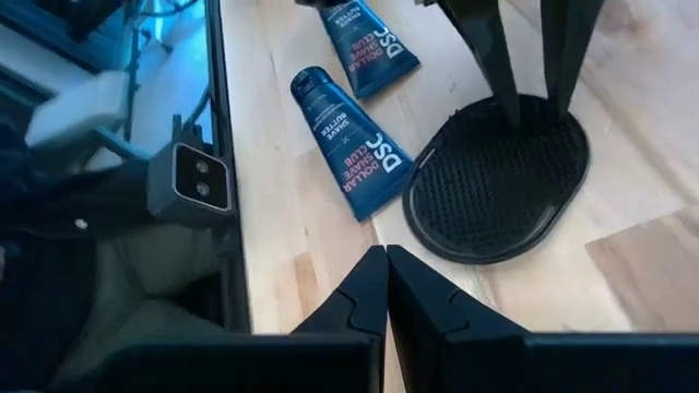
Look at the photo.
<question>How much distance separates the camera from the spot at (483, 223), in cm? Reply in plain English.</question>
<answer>The range from the camera to the spot at (483, 223) is 16.9 centimetres.</answer>
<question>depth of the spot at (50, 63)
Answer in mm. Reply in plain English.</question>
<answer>Seen from the camera, the spot at (50, 63) lies at a depth of 2014 millimetres.</answer>
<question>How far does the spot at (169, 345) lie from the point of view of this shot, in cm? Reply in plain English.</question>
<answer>The z-distance from the camera to the spot at (169, 345) is 3.4 centimetres.</answer>
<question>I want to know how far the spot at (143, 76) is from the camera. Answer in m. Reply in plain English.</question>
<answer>The range from the camera to the spot at (143, 76) is 2.204 metres.</answer>
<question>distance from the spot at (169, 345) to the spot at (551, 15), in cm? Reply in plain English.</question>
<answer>Going straight from the spot at (169, 345) to the spot at (551, 15) covers 18.2 centimetres.</answer>
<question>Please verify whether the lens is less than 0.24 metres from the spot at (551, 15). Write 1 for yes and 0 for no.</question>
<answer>1</answer>
